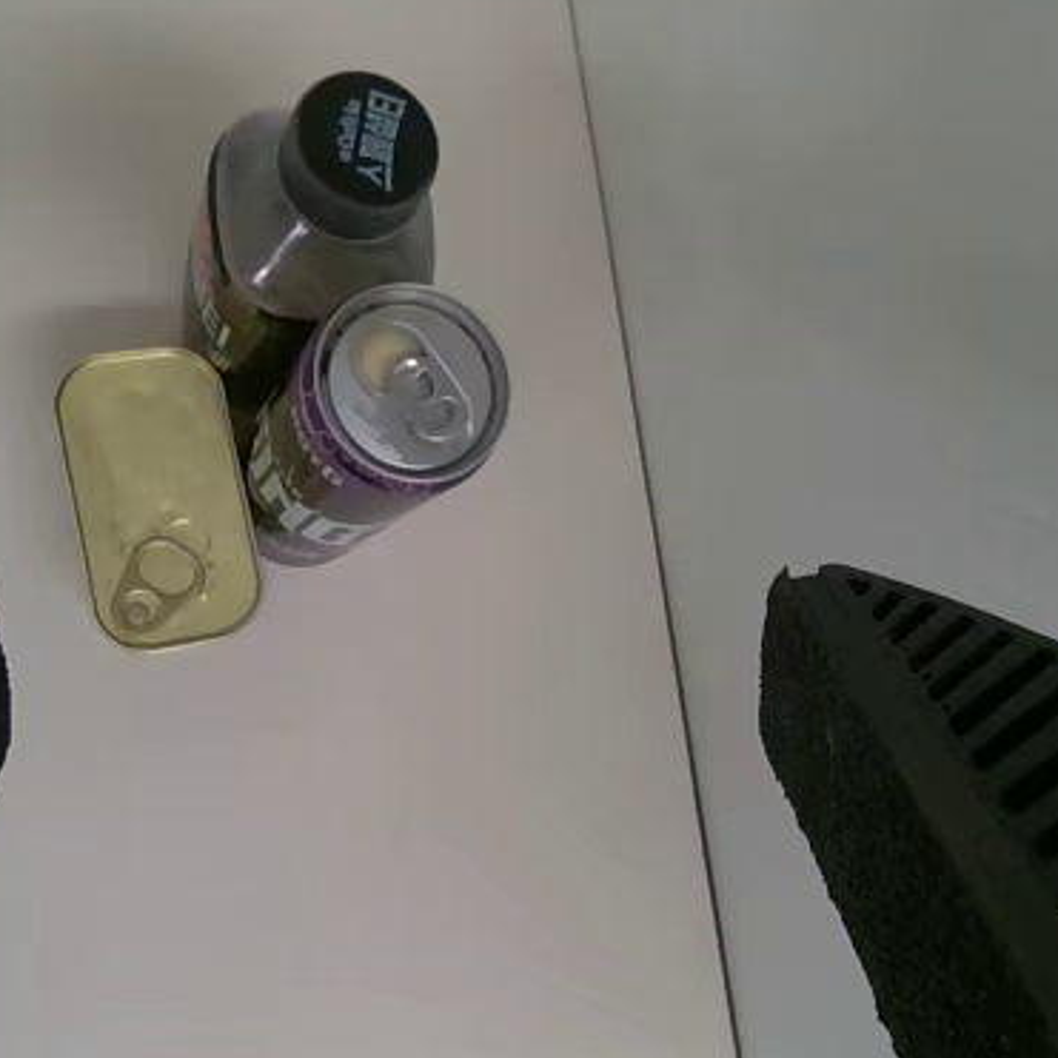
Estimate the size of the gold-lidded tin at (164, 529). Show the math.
True span ≈ 9.8 cm
Edge pixels: (131, 352), (186, 643)
Span in the image = √((186 - 131)² + (643 - 352)²) = 296 px
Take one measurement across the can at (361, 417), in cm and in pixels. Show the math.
True span ≈ 5.0 cm
Edge pixels: (314, 338), (413, 505)
Span in the image = √((413 - 314)² + (505 - 338)²) = 194 px
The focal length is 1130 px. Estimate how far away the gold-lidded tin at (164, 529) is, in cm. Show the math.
Depth = focal length · true span / span in the image = 1130 · 9.8 / 296 = 37.4 cm
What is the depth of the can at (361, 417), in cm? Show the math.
Depth = focal length · true span / span in the image = 1130 · 5.0 / 194 = 29.1 cm
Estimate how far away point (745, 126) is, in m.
0.408
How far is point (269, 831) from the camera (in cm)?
40.9
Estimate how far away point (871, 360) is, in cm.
36.1
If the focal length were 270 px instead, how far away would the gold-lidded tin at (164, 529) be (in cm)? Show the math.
Depth = focal length · true span / span in the image = 270 · 9.8 / 296 = 8.9 cm
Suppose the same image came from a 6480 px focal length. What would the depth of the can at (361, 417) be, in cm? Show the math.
Depth = focal length · true span / span in the image = 6480 · 5.0 / 194 = 167.0 cm
